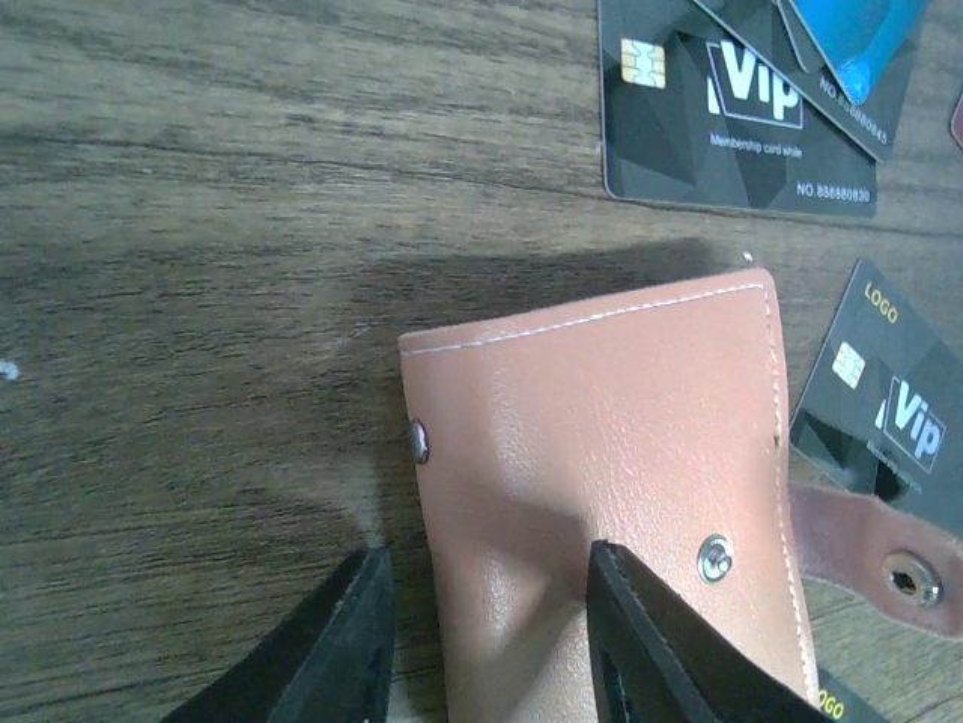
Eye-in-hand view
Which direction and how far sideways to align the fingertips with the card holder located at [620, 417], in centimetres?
2.2 cm to the right
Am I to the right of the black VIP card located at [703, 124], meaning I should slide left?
No
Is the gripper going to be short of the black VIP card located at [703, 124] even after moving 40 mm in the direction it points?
Yes
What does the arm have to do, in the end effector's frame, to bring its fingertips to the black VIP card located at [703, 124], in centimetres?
4.5 cm to the right; 6.6 cm up; 6.3 cm forward
